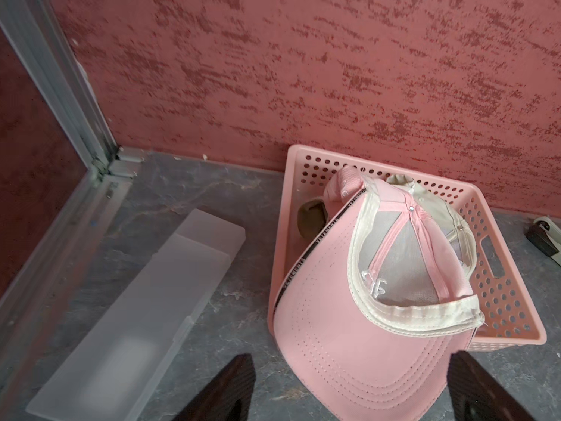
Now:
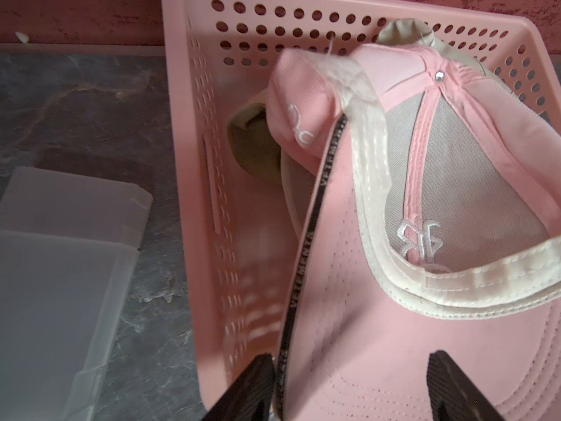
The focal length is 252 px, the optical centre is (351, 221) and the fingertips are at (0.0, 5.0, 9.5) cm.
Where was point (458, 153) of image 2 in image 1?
[409, 251]
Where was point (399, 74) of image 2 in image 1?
[391, 197]
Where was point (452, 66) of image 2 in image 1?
[418, 207]
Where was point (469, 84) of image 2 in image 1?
[424, 219]
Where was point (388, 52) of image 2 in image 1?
[388, 185]
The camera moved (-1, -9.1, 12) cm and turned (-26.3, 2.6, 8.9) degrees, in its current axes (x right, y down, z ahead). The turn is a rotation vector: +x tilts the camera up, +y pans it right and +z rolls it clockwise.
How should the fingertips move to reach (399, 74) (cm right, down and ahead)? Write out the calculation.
Same point in image 1: (391, 197)
Lens distortion: small
Corrected for the turn = (391, 197) rotated by (26.3, -2.6, -8.9) degrees = (370, 60)
Shift in x = 370 - 399 = -29 px
Pixels from centre = 370 - 351 = 19 px
Depth = (focal length * move right - pixels from centre * move ahead) / shift = (252 * (-1) - 19 * 12) / (-29) = (-252 - 228) / (-29) = -480 / (-29) = 16.6 cm
Right of the camera: about 3.2 cm
Down from the camera: about -9.1 cm
From the fingertips = (right, down, depth) - fingertips = (3.2, -9.1, 16.6) - (0.0, 5.0, 9.5) = (3.2, -14.1, 7.1) cm
Would the fingertips close on that exact spot? no
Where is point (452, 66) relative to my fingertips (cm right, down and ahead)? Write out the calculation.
Same point in image 1: (418, 207)
Lens distortion: small
Corrected for the turn = (418, 207) rotated by (26.3, -2.6, -8.9) degrees = (402, 68)
Shift in x = 402 - 452 = -50 px
Pixels from centre = 402 - 351 = 51 px
Depth = (focal length * move right - pixels from centre * move ahead) / shift = (252 * (-1) - 51 * 12) / (-50) = (-252 - 612) / (-50) = -864 / (-50) = 17.3 cm
Right of the camera: about 7.0 cm
Down from the camera: about -10.0 cm
From the fingertips = (right, down, depth) - fingertips = (7.0, -10.0, 17.3) - (0.0, 5.0, 9.5) = (7.0, -15.0, 7.8) cm
Would the fingertips close on that exact spot? no
